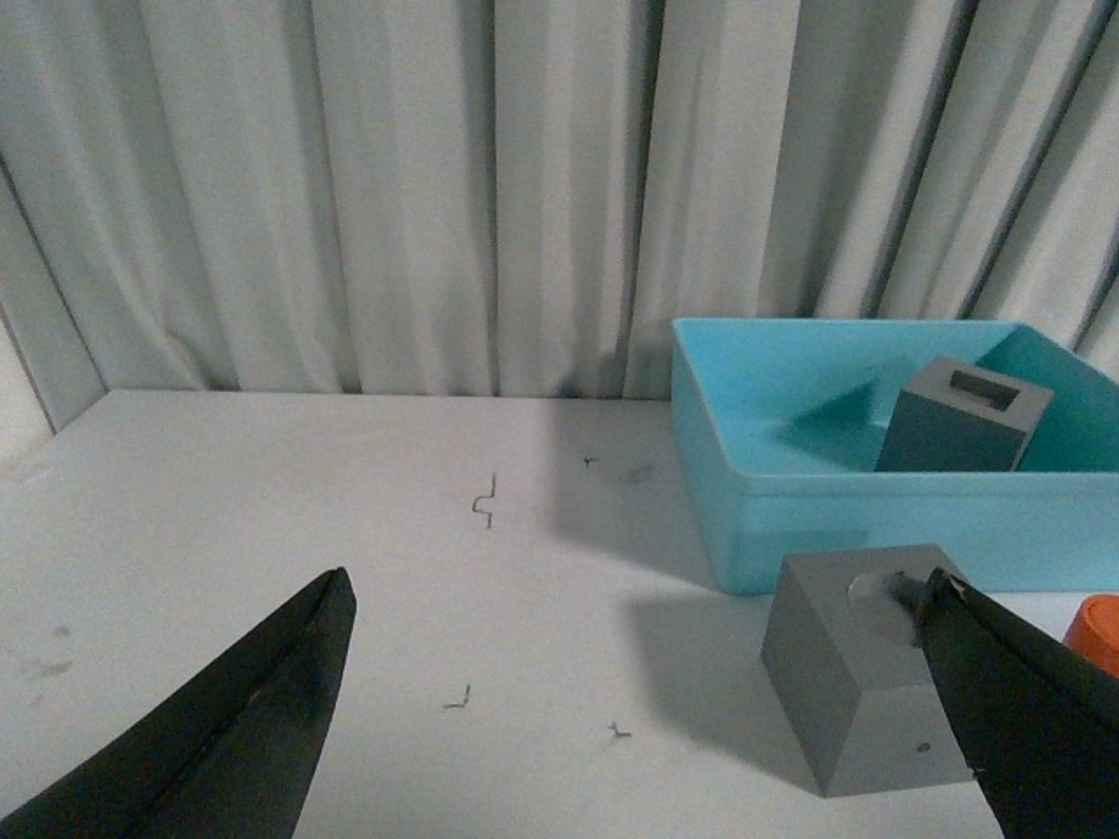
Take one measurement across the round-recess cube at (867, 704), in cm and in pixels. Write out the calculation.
Real size ~ 11.7 cm
Edge pixels: (856, 551), (874, 792)
Size in pixels = sqrt((874 - 856)**2 + (792 - 551)**2) = 242 px
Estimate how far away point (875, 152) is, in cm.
54.8
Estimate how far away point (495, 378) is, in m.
0.676
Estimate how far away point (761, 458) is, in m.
0.593
